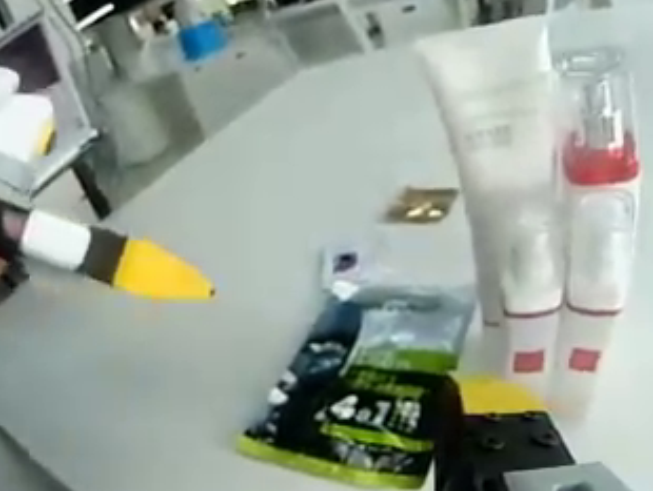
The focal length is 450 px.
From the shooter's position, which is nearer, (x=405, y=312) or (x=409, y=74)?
(x=405, y=312)

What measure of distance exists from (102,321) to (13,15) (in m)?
0.62

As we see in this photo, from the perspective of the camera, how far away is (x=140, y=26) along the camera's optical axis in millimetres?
4343

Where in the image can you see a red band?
(601,165)

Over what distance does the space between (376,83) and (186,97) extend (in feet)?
8.26

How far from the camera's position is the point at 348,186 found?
52.3 cm

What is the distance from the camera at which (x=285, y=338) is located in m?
0.34

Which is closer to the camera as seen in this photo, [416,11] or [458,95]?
[458,95]

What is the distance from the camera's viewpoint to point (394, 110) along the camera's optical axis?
0.70 metres

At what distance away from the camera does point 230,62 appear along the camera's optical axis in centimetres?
266.3

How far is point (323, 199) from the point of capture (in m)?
0.52

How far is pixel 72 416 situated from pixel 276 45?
2.55m

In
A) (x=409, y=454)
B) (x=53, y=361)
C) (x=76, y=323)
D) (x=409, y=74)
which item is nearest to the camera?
(x=409, y=454)

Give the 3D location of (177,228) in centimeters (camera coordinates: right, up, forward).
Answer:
(-19.8, 2.1, 57.4)

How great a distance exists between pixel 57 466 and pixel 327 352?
0.22m

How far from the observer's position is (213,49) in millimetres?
2897

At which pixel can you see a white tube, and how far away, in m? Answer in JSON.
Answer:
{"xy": [483, 138], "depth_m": 0.189}

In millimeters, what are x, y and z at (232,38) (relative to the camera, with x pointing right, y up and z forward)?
(-624, 1496, 2944)

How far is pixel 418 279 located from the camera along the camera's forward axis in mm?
351

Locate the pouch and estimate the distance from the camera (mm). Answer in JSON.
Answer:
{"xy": [367, 401], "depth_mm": 261}
